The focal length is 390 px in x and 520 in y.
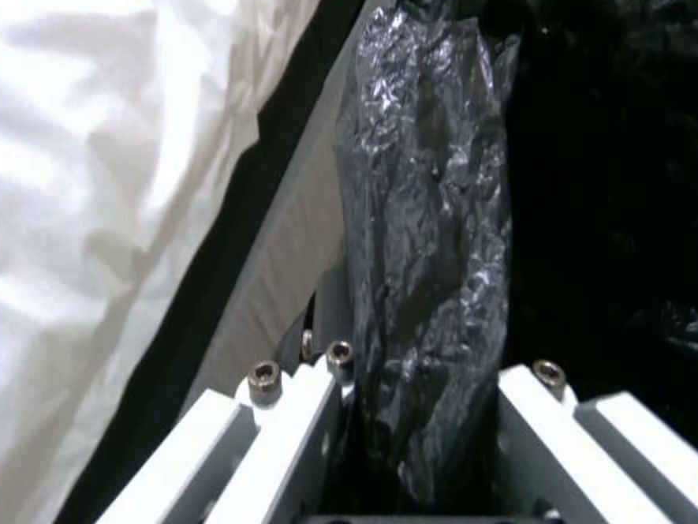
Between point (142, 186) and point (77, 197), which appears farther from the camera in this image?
point (142, 186)

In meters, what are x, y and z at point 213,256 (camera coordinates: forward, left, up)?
(0.443, 0.156, 0.004)

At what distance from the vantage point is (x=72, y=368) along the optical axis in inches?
10.22

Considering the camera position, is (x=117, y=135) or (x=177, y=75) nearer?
(x=117, y=135)

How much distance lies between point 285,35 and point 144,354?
0.322m

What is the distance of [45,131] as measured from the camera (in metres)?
0.232

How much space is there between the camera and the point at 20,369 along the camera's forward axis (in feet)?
0.739

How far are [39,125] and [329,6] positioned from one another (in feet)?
1.958

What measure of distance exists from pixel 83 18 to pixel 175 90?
2.88 inches

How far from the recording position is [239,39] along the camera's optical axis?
1.198 ft

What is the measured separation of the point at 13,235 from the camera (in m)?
0.220

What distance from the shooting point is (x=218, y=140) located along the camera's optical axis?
1.208ft

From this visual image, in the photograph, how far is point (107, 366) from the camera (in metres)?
0.296

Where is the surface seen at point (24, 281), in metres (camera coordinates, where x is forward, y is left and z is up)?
(0.225, 0.194, -0.009)

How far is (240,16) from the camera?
1.190 feet

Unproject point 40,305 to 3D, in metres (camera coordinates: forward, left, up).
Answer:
(0.234, 0.191, -0.020)

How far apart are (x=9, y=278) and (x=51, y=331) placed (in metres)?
0.036

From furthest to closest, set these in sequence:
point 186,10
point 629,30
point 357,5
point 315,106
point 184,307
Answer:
point 357,5 > point 315,106 > point 184,307 > point 186,10 > point 629,30

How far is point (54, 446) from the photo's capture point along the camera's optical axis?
0.257 metres

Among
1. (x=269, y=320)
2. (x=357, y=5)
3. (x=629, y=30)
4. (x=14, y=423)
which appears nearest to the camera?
(x=629, y=30)

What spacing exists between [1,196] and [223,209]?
24.8 centimetres

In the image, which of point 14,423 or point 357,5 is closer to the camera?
point 14,423

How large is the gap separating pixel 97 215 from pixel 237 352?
0.244m
